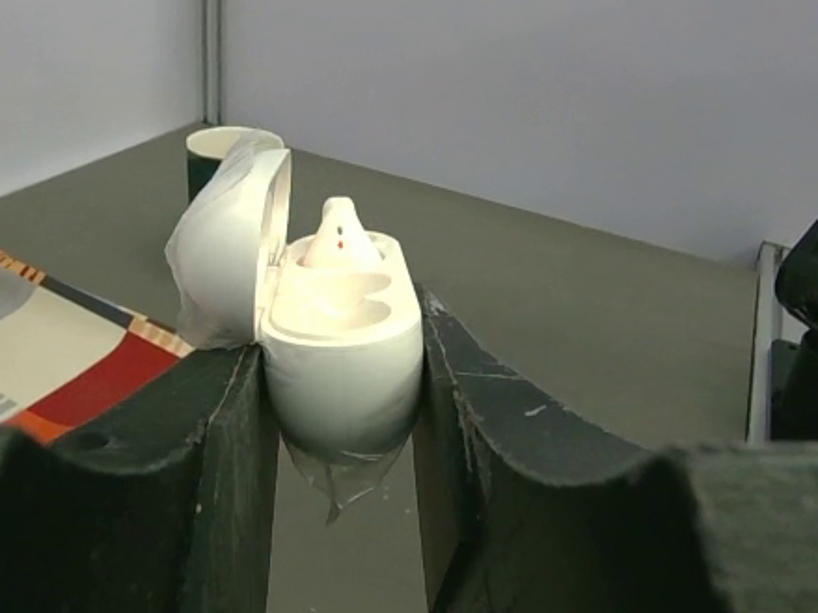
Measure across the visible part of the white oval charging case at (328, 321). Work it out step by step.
Physical size ≈ 4.5 cm
Endpoints: (230, 184), (408, 432)
Apparent size = √((408 − 230)² + (432 − 184)²) = 305 px
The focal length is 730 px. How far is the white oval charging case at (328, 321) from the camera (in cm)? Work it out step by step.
Depth = focal length × physical size / apparent size = 730 × 4.5 / 305 = 10.8 cm
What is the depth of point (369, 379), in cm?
10.0
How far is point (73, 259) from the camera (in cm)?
64.9
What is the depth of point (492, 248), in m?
0.73
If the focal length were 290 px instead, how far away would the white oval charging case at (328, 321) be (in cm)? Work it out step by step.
Depth = focal length × physical size / apparent size = 290 × 4.5 / 305 = 4.3 cm
